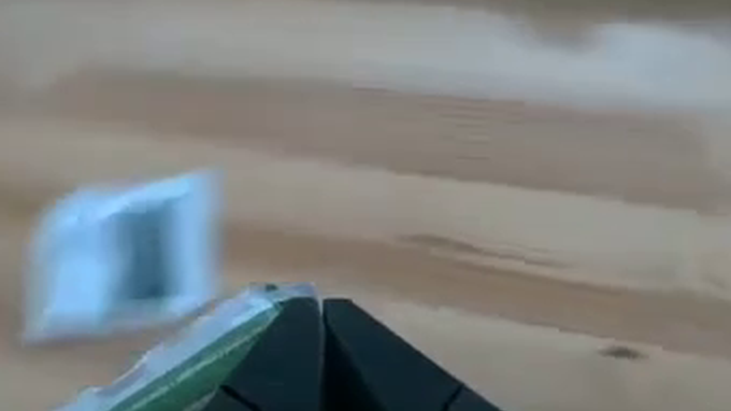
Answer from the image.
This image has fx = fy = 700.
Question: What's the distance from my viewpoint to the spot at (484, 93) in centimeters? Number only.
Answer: 25.7

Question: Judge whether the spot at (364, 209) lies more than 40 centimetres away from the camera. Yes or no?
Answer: No

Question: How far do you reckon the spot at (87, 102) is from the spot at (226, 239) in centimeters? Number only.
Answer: 8.5

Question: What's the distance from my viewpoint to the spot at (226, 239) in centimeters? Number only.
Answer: 23.2

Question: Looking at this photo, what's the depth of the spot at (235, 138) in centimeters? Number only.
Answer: 25.0

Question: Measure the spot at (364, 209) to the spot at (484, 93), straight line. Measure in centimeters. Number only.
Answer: 6.2

